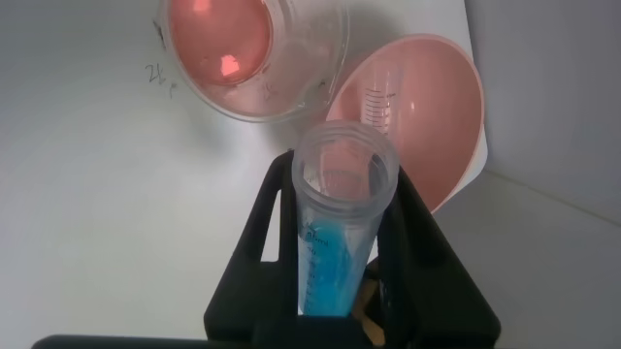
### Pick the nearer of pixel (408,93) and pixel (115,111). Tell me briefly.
Should be pixel (115,111).

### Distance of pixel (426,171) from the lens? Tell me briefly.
Its depth is about 286 mm.

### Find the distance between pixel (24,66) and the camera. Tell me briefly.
Roughly 181 mm from the viewpoint.

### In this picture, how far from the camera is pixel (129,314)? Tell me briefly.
269 mm or so.

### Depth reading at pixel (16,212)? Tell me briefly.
About 206 mm.

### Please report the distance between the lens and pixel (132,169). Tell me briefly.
The camera is 226 mm from pixel (132,169).

